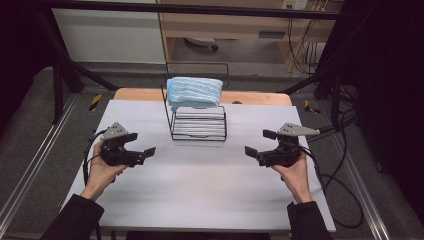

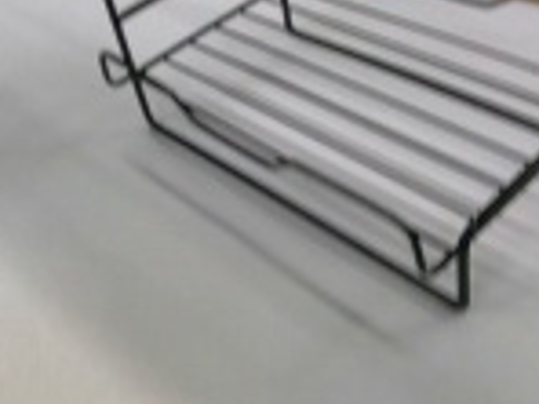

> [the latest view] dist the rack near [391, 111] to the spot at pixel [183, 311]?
Close to 14.7 cm.
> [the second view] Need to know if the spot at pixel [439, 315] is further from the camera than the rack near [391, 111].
No
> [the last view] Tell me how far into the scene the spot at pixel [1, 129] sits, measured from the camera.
The spot at pixel [1, 129] sits about 43.3 cm away.
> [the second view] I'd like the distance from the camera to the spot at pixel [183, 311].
Roughly 31.7 cm.
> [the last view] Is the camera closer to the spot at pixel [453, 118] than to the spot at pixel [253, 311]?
No
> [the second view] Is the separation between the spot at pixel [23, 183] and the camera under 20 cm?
No
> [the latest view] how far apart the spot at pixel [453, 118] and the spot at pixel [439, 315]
Estimated: 11.7 cm.
